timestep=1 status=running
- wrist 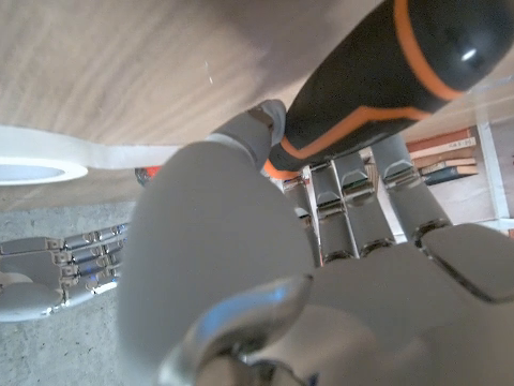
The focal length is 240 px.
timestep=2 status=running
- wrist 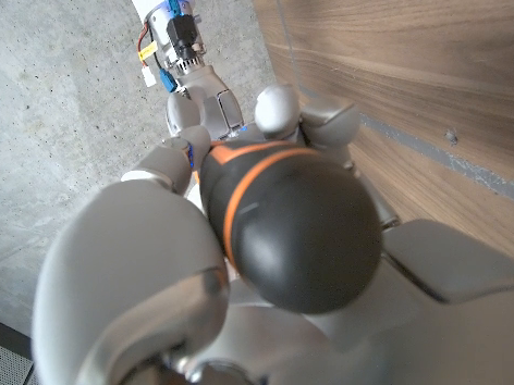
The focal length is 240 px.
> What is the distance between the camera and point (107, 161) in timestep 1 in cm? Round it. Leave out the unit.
29
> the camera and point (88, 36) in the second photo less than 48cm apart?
no
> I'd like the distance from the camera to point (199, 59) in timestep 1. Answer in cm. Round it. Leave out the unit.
15
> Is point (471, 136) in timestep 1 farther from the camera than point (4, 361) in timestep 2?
no
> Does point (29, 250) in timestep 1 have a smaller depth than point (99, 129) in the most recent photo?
yes
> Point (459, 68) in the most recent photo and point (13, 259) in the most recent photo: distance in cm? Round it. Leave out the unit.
132
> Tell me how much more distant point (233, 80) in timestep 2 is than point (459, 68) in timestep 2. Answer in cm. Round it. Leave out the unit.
56
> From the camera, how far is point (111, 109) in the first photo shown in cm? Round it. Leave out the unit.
20
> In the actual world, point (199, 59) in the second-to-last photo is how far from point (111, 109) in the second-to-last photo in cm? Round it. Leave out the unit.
10
